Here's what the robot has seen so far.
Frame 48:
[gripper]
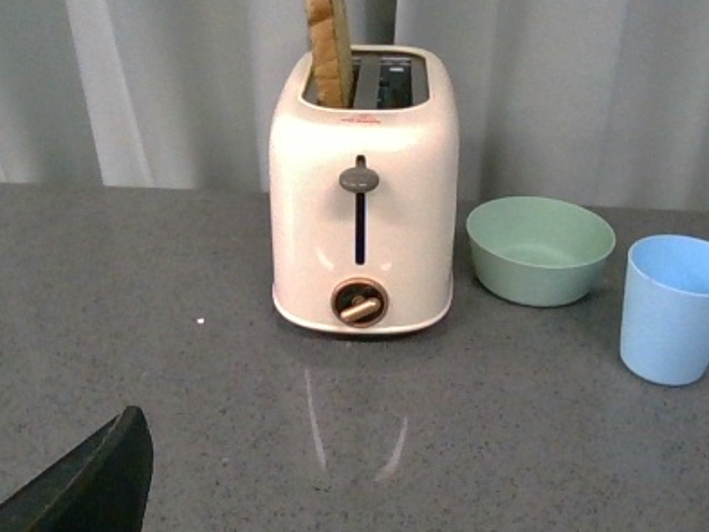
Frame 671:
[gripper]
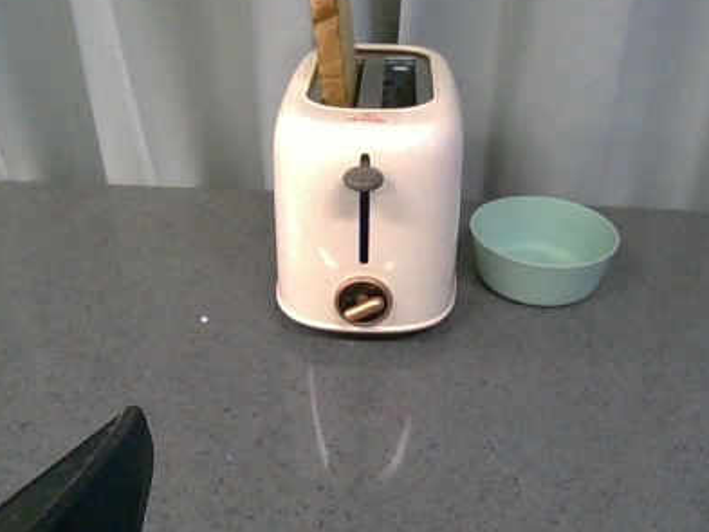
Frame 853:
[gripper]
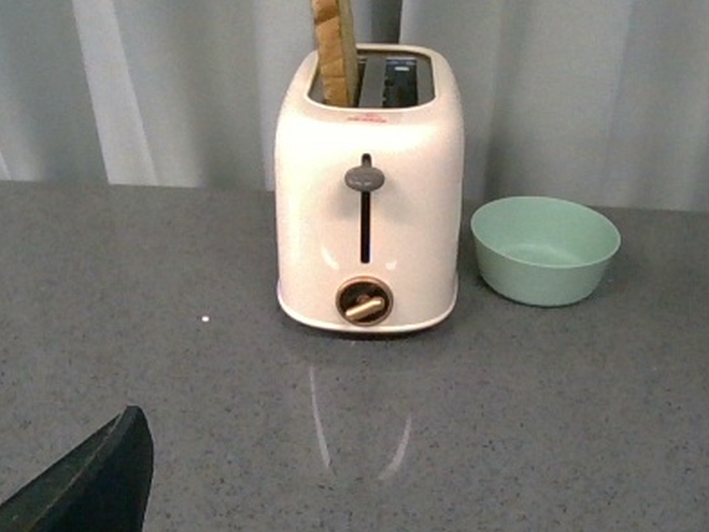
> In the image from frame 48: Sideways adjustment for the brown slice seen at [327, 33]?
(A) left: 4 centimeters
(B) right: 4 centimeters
A
